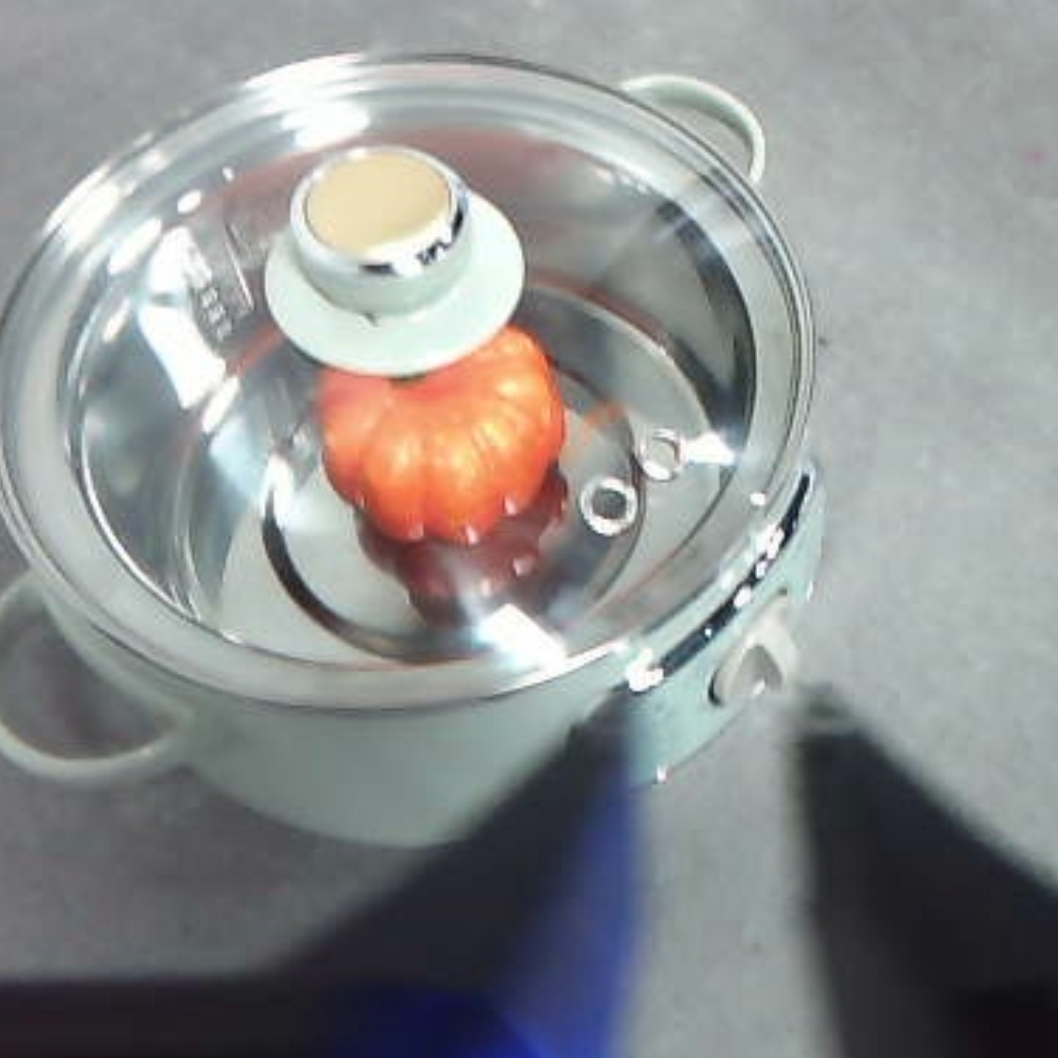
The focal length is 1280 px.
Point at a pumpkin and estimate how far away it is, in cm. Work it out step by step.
Position in the image: (444, 452)
Endpoints: (329, 473), (563, 418)
Size in the image = √((563 - 329)² + (473 - 418)²) = 240 px
Physical size ≈ 7.6 cm
Depth = focal length × physical size / size in the image = 1280 × 7.6 / 240 = 40.5 cm
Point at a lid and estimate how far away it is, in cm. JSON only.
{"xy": [323, 249], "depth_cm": 33.2}
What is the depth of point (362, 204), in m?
0.339
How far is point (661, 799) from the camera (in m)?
0.456
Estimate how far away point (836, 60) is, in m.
0.653
